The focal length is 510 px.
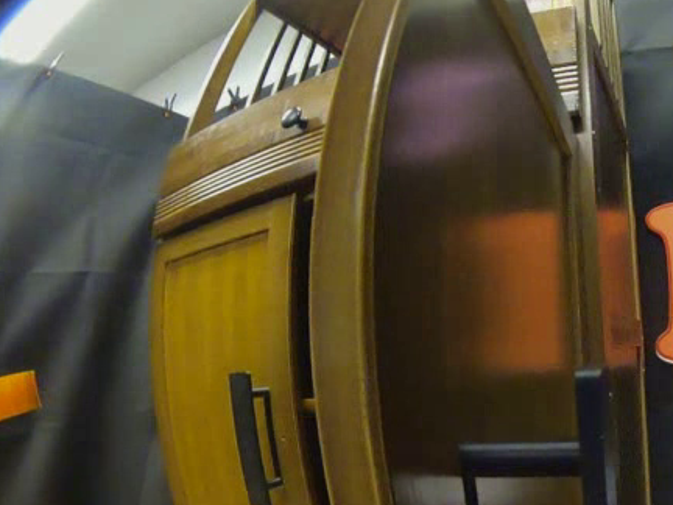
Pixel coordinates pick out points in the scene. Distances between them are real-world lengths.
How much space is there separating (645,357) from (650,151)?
436mm

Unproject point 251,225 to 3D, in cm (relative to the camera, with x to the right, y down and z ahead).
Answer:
(-10.0, -3.8, 56.7)

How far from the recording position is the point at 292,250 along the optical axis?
52.1cm

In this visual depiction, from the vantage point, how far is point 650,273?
702 mm

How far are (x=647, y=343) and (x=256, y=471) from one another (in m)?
0.647

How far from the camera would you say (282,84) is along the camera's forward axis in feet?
3.185

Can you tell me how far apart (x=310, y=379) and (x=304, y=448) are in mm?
78

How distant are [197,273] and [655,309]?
0.704m

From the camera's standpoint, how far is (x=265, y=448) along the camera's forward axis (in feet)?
1.633

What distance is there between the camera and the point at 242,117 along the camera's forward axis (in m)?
0.646

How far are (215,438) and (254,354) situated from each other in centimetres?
13.9

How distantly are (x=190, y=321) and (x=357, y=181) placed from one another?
1.752 ft

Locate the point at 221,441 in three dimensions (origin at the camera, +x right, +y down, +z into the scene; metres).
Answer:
(-0.156, 0.229, 0.551)

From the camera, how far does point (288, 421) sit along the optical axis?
48.3 centimetres

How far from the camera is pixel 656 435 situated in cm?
64.1

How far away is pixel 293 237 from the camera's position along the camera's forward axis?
526 mm

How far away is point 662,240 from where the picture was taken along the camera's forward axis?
700mm

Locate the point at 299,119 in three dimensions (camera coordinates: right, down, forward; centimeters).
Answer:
(-5.5, -16.3, 53.9)
